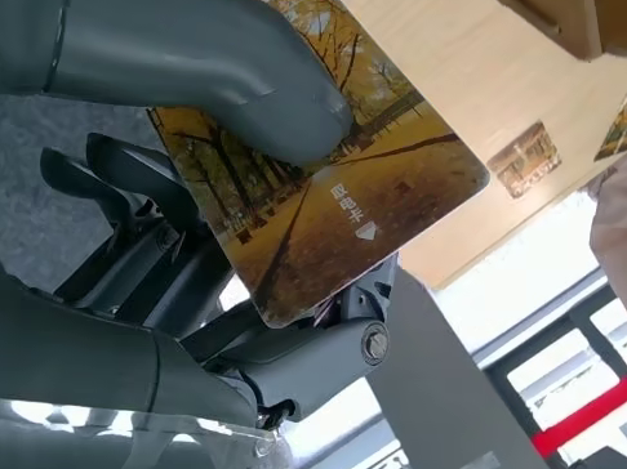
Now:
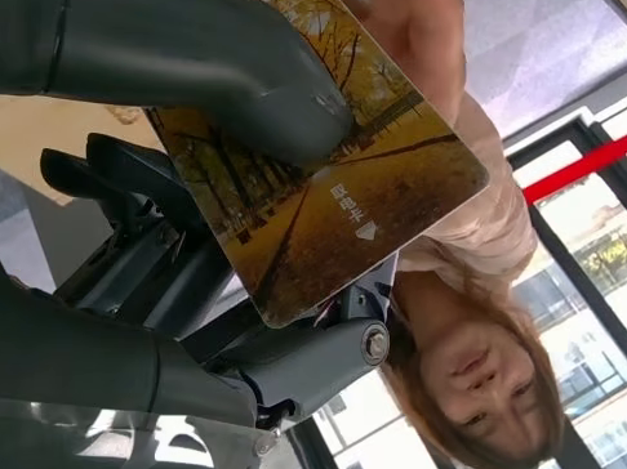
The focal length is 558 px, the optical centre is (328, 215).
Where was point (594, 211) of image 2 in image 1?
out of view
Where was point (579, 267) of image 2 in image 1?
out of view
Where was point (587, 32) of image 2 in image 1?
out of view
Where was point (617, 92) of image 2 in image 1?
out of view
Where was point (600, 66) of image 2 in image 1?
out of view
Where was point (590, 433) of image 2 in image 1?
out of view
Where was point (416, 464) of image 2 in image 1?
out of view
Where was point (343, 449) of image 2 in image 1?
out of view
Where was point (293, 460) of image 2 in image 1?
out of view
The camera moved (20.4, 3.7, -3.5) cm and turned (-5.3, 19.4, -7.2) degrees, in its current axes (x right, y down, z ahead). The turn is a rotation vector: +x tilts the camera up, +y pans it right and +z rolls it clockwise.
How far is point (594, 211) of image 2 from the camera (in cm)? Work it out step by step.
In image 1: out of view, so can't triangulate
Depth ≈ 333.4 cm
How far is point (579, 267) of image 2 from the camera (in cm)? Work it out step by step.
In image 1: out of view, so can't triangulate
Depth ≈ 326.1 cm
